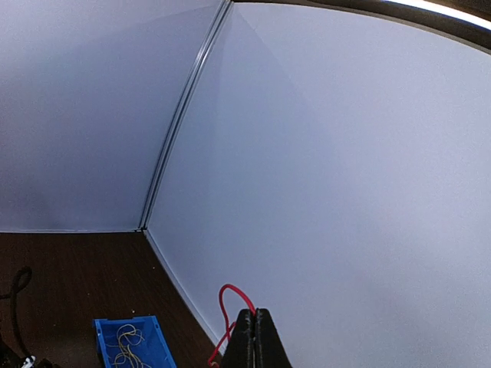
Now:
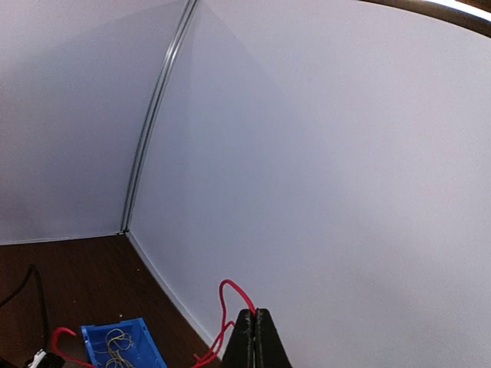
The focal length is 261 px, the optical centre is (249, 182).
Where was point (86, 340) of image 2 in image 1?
[98, 333]
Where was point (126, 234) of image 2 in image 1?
[144, 231]
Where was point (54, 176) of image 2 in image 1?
[77, 170]
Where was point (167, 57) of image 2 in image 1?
[196, 60]
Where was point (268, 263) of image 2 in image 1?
[284, 272]
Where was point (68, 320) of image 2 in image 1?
[82, 312]
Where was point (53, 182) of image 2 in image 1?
[75, 175]
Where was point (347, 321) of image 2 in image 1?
[355, 334]
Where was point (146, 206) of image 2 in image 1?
[166, 206]
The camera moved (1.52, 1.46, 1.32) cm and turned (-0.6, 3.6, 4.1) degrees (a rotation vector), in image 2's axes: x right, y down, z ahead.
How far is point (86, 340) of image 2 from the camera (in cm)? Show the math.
In image 1: (98, 333)
Lens distortion: too large to triangulate
Depth ≈ 39.9 cm
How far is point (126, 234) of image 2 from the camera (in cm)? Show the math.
In image 1: (144, 231)
Lens distortion: too large to triangulate
Depth ≈ 96.2 cm
